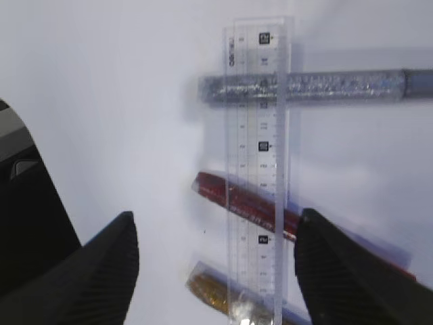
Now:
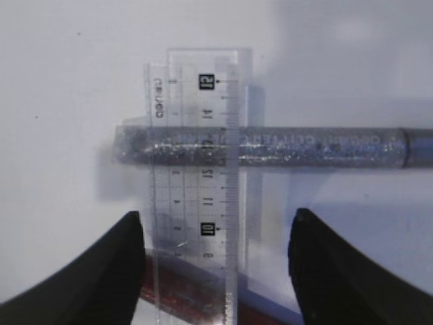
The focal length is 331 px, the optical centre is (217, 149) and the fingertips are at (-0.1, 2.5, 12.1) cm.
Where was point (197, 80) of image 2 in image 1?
[258, 37]
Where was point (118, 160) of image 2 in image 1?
[201, 100]
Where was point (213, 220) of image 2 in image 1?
[267, 139]
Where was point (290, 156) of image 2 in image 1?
[322, 91]
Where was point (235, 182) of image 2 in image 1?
[283, 111]
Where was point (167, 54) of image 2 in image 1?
[234, 23]
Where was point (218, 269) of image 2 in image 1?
[270, 175]
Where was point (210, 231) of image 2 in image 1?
[265, 147]
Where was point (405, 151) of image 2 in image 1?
[404, 84]
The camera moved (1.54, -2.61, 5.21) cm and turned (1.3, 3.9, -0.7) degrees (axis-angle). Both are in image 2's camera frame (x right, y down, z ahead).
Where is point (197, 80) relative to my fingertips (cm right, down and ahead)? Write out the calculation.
Match in image 1: (258, 37)
Lens distortion: small
Corrected for the turn = (258, 37) rotated by (-1.3, -3.9, 0.7) degrees = (236, 46)
Parallax in x = 236 - 197 = 39 px
Pixels from centre = 236 - 217 = 19 px
Depth = (focal length · move right - pixels from centre · move ahead) / parallax = (331 · 1.54 - 19 · 5.21) / 39 = (509.74 - 98.99) / 39 = 410.75 / 39 = 10.5 cm
Right of the camera = (x - centre x) · depth / focal length = (197 - 217) · 10.5 / 331 = -0.6 cm
Down from the camera = (y - centre y) · depth / focal length = (80 - 149) · 10.5 / 331 = -2.2 cm
From the fingertips = (right, down, depth) - fingertips = (-0.6, -2.2, 10.5) - (-0.1, 2.5, 12.1) = (-0.5, -4.7, -1.6) cm
If I closed now, would that point be between the fingertips? no
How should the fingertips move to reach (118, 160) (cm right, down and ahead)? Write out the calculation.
Match in image 1: (201, 100)
Lens distortion: small
Corrected for the turn = (201, 100) rotated by (-1.3, -3.9, 0.7) degrees = (179, 107)
Parallax in x = 179 - 118 = 61 px
Pixels from centre = 179 - 217 = -38 px
Depth = (focal length · move right - pixels from centre · move ahead) / parallax = (331 · 1.54 - (-38) · 5.21) / 61 = (509.74 - (-197.98)) / 61 = 707.72 / 61 = 11.6 cm
Right of the camera = (x - centre x) · depth / focal length = (118 - 217) · 11.6 / 331 = -3.5 cm
Down from the camera = (y - centre y) · depth / focal length = (160 - 149) · 11.6 / 331 = 0.4 cm
From the fingertips = (right, down, depth) - fingertips = (-3.5, 0.4, 11.6) - (-0.1, 2.5, 12.1) = (-3.4, -2.1, -0.5) cm
If I closed now, would that point be between the fingertips? no
